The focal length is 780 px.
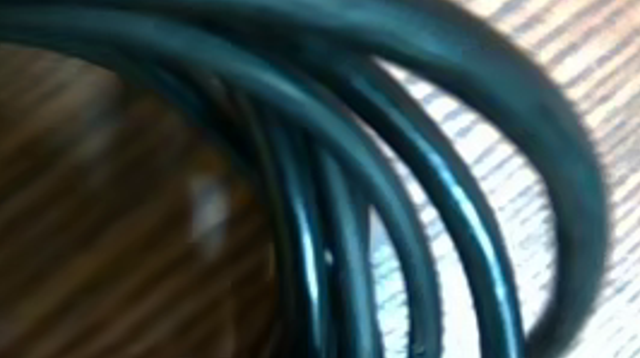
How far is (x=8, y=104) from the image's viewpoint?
91mm

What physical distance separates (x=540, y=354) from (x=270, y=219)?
0.050 metres

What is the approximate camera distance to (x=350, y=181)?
9.0 cm

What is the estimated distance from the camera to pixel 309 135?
8.8cm

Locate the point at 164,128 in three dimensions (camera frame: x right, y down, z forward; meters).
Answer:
(-0.019, -0.006, 0.098)

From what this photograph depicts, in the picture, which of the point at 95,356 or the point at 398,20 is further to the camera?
the point at 95,356

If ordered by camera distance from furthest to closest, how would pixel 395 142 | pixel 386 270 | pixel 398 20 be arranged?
pixel 386 270, pixel 395 142, pixel 398 20

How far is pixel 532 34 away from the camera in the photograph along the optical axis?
11.2cm

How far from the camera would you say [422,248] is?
0.095 m

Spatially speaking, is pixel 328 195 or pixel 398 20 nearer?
pixel 398 20

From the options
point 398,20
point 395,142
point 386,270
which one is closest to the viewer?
point 398,20

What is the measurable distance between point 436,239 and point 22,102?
5.8 centimetres

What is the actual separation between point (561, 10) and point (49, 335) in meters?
0.083

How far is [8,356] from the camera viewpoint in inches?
3.83

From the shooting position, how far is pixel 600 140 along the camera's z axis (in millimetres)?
120

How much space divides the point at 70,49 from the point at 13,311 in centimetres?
3.4

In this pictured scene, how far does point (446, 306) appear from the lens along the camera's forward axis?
0.371 ft

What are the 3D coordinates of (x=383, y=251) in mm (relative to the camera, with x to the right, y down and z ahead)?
(9, 10, 108)

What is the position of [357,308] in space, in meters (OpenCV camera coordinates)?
(0.004, 0.015, 0.093)

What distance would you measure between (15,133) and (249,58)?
34 millimetres

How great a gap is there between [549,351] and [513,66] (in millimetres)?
64

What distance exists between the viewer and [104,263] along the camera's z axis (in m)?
0.099
